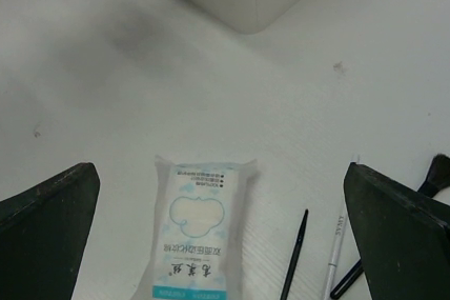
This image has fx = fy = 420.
If the camera image were flipped horizontally, on which side of the fan brush @ (x=436, y=173) would the slim white tube @ (x=335, y=261) appear, left or right?
Answer: right
If this image were split down the middle into two tiles, which tile would lack the slim white tube @ (x=335, y=261), right or left?
Answer: left
If you read the image row by row starting at the bottom edge, which of the fan brush @ (x=436, y=173) or the thin black brush @ (x=285, y=284) comes up first?
Answer: the thin black brush
With the camera's leftward direction counted as positive, is the sideways correction the gripper needs to line up with the thin black brush @ (x=285, y=284) negative or positive?
Answer: negative
Name the side of the fan brush @ (x=436, y=173) where the thin black brush @ (x=285, y=284) is, left or right.
Answer: left
